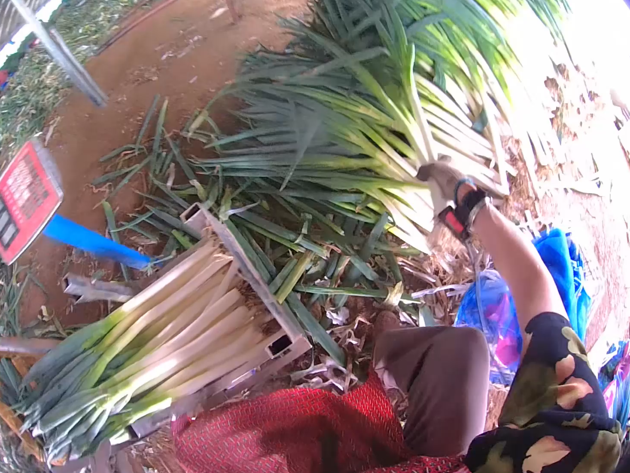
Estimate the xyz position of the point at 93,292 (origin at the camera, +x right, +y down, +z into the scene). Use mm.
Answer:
(-421, 112, 367)

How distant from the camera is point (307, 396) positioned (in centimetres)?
54.9

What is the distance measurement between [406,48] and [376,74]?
0.11 metres

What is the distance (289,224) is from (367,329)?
417 mm

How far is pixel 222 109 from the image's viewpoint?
1.05 m

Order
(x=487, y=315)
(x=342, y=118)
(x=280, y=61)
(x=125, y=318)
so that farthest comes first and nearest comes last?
1. (x=280, y=61)
2. (x=342, y=118)
3. (x=487, y=315)
4. (x=125, y=318)

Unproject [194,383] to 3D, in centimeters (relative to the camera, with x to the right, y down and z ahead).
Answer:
(-23.7, 30.3, 43.8)

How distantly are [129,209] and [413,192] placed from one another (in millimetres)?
1113

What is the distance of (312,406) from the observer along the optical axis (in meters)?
0.53

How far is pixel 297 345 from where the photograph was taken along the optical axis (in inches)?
20.35

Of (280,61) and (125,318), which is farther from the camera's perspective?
(280,61)

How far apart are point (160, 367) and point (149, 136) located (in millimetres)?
1140

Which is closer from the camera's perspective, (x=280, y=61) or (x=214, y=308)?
(x=214, y=308)

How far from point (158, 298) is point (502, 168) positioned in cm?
89.4

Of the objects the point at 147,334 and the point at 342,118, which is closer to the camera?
the point at 147,334

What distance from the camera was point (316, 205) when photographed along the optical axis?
86.5cm

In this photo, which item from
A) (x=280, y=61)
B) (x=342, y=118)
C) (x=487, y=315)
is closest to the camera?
(x=487, y=315)

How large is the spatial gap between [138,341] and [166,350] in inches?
3.37

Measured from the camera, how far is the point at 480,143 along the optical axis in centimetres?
61.4

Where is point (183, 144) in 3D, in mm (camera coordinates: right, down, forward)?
(-580, -414, 1021)

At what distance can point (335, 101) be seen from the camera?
27.26 inches

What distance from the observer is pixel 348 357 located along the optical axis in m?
0.75

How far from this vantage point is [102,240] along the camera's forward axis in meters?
0.55
